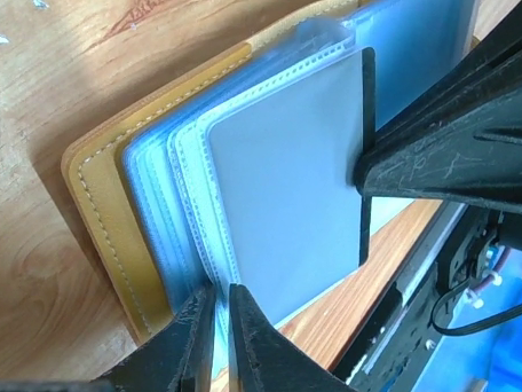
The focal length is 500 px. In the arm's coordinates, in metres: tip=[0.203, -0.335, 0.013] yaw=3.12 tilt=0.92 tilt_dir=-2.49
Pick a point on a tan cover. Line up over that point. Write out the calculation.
Tan cover: at (91, 159)
Where the gripper would land: (196, 284)
Offset right in the picture ~ -0.039 m
Offset up in the picture ~ 0.047 m
Picture right, in the arm's axes = (cos(yaw), sin(yaw)) = (cos(3.12), sin(3.12)) = (-1.000, 0.022)
Picture up, in the arm's axes = (-sin(yaw), cos(yaw)) = (-0.022, -1.000)
Move = offset right * picture right + offset up * picture up = -0.039 * (-1.000, 0.022) + 0.047 * (-0.022, -1.000) = (0.038, -0.048) m
Target = tip + move = (0.203, -0.335) + (0.038, -0.048) = (0.241, -0.383) m
Distance to move = sqrt(0.038**2 + (-0.048)**2) = 0.061 m
Lined up to begin with (within 0.02 m)? 0.061 >= 0.02, so no
